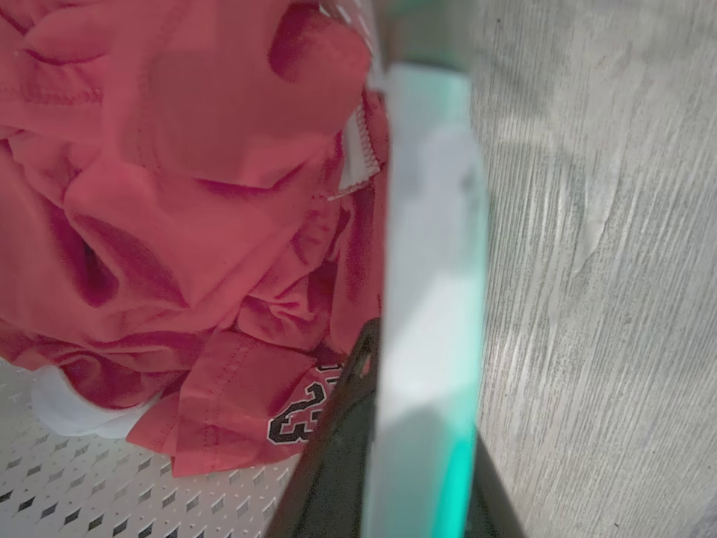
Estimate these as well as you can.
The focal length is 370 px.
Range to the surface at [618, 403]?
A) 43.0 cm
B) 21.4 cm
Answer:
B
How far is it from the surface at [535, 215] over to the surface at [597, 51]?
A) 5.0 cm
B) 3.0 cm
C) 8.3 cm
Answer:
C
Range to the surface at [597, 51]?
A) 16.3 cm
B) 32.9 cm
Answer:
A
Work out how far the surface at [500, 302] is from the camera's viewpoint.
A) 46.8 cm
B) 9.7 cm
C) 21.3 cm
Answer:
C
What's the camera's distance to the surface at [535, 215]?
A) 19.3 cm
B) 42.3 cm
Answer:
A
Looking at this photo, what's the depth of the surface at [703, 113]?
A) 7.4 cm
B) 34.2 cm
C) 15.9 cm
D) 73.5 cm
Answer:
C
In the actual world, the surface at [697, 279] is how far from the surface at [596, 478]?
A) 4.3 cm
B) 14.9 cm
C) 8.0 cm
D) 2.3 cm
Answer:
B
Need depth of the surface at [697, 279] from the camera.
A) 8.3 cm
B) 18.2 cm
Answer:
B
